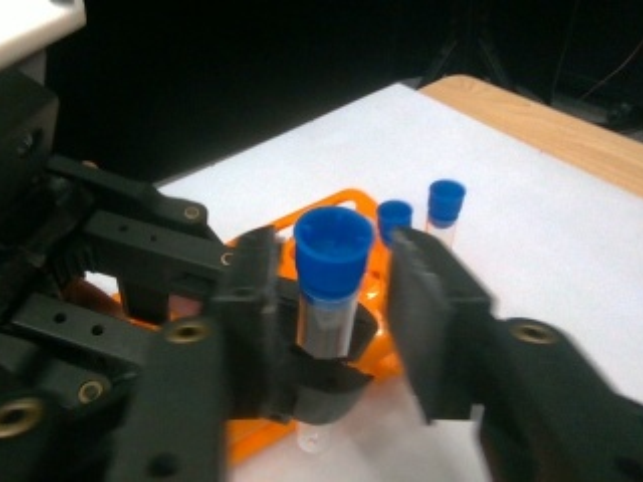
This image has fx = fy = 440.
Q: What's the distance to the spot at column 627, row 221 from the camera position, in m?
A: 0.336m
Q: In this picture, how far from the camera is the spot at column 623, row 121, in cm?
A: 145.8cm
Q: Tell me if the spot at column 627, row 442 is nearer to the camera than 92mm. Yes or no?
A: yes
